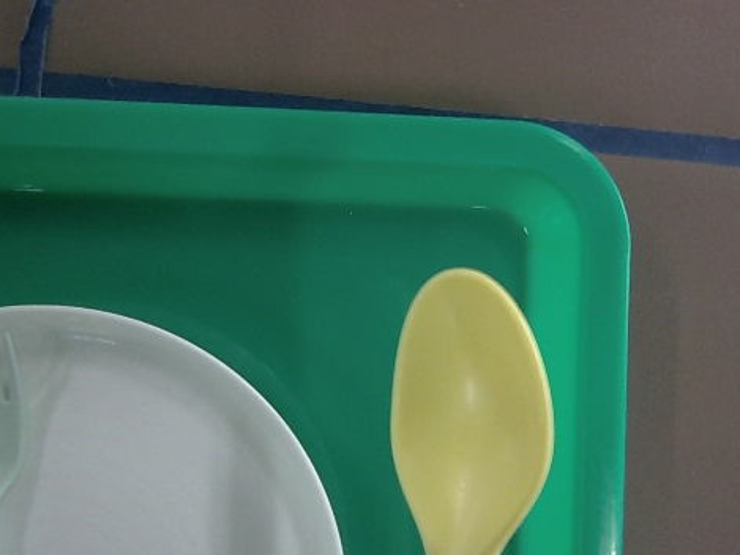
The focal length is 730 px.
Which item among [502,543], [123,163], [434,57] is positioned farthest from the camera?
[434,57]

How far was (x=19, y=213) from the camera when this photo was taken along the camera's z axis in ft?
0.791

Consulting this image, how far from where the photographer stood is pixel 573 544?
0.727ft

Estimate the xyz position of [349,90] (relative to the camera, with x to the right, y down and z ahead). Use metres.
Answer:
(-0.007, -0.063, 0.248)

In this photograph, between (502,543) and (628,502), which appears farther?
(628,502)

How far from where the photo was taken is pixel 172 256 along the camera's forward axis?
0.243m

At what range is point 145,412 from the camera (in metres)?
0.234

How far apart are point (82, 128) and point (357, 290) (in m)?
0.096

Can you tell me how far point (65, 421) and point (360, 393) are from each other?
9.3 cm

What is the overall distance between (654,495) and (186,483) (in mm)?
157

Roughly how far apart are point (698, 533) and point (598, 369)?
0.082 metres

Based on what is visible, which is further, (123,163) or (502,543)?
(123,163)

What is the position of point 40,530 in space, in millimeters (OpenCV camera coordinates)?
(-103, 79, 234)

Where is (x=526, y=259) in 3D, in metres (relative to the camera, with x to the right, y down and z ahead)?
(0.053, -0.006, 0.245)

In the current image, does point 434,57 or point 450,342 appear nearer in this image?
point 450,342

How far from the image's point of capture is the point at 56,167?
0.750 ft

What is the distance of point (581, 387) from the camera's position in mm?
223

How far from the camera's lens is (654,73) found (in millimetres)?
251

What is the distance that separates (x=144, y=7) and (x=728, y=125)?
0.204 m

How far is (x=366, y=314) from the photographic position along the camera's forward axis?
0.803 ft

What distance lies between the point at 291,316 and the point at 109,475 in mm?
75

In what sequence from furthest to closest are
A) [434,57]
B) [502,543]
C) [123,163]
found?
[434,57] > [123,163] > [502,543]

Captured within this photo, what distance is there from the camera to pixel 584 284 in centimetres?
22.3
